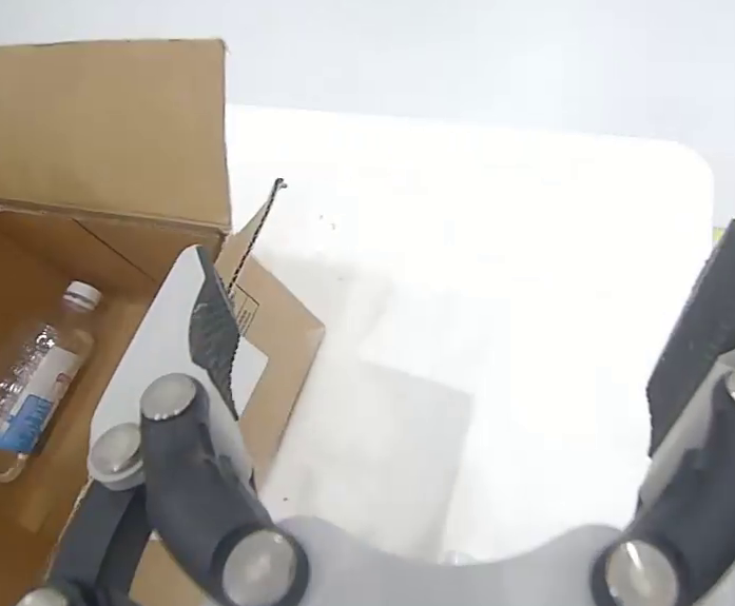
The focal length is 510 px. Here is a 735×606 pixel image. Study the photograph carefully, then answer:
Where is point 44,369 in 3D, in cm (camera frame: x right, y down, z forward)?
(-29.3, 5.9, 51.8)

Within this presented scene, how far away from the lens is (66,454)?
0.511 metres

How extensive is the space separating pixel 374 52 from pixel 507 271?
1.401 m

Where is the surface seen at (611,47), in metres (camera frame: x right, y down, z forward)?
(0.683, -0.732, 1.297)

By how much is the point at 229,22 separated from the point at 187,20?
0.713 feet

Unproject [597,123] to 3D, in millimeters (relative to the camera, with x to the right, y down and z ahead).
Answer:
(577, -457, 1201)

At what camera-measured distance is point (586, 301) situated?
1.332ft

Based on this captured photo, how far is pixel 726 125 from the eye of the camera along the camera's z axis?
1077mm

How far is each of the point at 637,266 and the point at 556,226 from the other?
8.2 centimetres

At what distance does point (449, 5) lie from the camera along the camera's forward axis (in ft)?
5.225

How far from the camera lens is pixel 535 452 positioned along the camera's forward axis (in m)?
0.375

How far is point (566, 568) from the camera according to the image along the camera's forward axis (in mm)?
60

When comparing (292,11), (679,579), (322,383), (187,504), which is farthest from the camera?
(292,11)

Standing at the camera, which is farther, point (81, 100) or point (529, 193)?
point (529, 193)

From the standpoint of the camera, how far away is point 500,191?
0.482m

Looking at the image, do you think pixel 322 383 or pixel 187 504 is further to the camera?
pixel 322 383

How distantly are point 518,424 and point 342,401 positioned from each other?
14.7 centimetres

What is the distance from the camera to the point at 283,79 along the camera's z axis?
1665 millimetres

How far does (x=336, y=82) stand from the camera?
1580 mm

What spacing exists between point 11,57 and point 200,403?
43.3 centimetres

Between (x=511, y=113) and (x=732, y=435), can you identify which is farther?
(x=511, y=113)

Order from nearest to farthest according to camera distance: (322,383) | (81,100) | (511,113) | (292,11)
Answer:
(81,100), (322,383), (511,113), (292,11)

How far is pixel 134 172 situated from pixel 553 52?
135.5 centimetres
